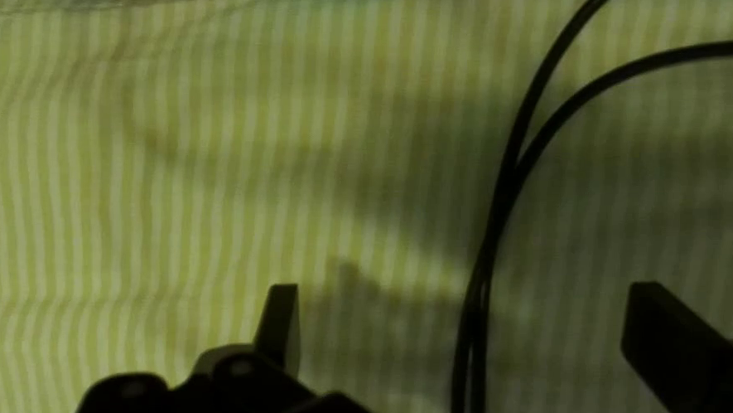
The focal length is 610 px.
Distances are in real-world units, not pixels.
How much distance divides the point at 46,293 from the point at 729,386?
228 millimetres

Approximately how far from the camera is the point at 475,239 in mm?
204

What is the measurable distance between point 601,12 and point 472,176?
0.215 feet

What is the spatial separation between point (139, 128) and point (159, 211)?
0.103 feet

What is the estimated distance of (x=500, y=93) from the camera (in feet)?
0.665

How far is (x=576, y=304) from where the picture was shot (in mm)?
198

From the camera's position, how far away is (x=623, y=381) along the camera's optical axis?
0.645 ft

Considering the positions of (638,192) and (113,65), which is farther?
(113,65)

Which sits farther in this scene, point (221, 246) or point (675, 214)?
point (221, 246)

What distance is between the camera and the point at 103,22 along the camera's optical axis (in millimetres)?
226

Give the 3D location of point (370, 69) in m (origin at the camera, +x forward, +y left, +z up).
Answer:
(0.209, -0.001, 0.047)

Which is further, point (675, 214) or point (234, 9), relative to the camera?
point (234, 9)

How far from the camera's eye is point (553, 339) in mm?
200

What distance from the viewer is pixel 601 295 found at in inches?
7.72

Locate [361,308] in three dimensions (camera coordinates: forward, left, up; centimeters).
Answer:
(21.2, 0.2, -3.6)

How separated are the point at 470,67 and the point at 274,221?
3.36 inches

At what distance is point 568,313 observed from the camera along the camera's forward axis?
19.8cm

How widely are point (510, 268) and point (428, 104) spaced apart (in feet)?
0.200

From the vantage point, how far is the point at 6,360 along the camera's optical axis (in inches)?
9.41

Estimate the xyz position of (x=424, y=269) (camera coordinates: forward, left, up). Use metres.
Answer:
(0.207, -0.020, -0.022)

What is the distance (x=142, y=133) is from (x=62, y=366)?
3.85 inches
